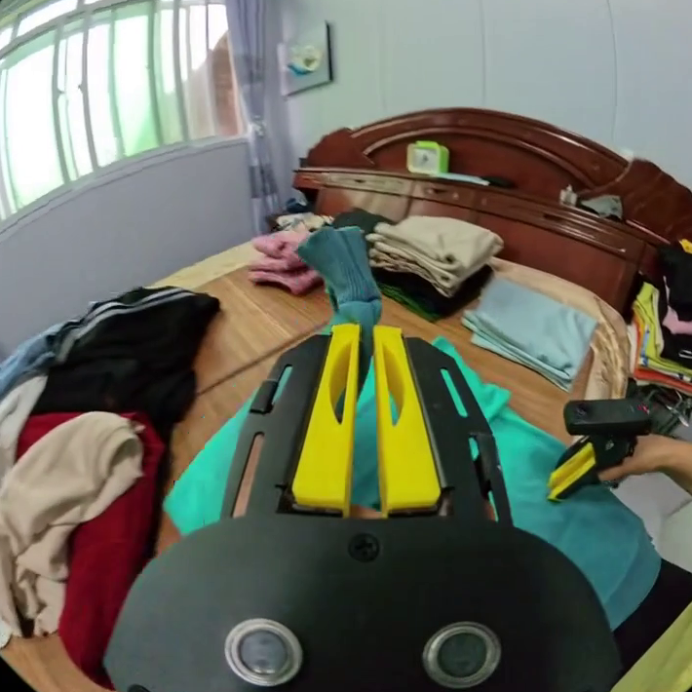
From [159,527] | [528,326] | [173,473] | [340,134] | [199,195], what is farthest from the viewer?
[199,195]

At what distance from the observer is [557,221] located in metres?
0.748

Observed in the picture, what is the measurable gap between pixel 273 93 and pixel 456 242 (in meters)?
1.990

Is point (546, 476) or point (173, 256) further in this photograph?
point (173, 256)

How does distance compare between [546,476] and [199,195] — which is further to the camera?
[199,195]

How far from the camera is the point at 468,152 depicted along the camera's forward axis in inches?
36.89

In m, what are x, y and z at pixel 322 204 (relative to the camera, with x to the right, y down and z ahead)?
(-0.162, -0.905, 1.620)

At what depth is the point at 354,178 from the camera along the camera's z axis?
137.8 cm

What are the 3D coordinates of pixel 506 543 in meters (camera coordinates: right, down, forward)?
(0.034, 0.044, 0.044)

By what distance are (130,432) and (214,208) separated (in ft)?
6.402

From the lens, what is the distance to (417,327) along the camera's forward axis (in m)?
0.780

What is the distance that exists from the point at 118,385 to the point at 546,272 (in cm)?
130.7

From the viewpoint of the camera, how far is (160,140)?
1336mm

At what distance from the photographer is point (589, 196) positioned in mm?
672

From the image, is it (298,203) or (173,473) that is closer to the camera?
(173,473)

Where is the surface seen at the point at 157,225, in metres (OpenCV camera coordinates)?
(-1.335, -0.816, 1.556)

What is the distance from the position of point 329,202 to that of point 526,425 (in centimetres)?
158.3

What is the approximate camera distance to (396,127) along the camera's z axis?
1120 millimetres

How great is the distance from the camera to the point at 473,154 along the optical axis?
92.8cm

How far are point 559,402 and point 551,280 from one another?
501mm

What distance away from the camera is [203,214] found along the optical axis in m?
1.757

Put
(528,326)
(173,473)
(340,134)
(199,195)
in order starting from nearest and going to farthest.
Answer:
(173,473), (528,326), (340,134), (199,195)

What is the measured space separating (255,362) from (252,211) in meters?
1.793
